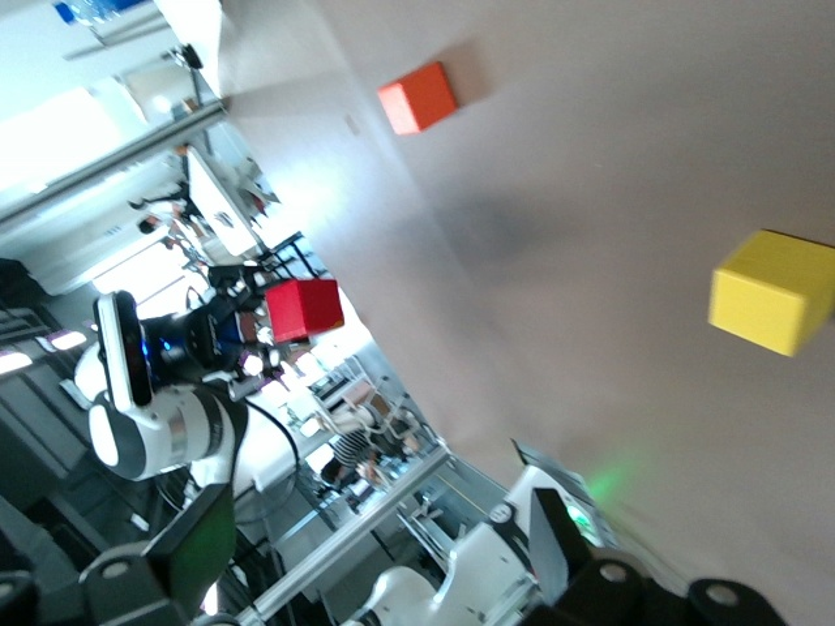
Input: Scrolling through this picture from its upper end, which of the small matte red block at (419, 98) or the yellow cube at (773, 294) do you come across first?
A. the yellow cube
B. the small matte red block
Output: B
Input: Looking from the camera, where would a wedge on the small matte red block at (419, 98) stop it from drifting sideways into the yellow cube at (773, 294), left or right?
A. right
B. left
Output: A
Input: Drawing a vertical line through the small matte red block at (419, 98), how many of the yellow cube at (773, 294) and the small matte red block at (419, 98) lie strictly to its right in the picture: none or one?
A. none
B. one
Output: B
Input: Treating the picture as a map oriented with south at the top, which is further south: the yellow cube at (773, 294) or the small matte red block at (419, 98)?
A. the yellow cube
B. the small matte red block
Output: B
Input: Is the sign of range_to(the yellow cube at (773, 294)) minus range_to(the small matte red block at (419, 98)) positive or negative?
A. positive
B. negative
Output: B
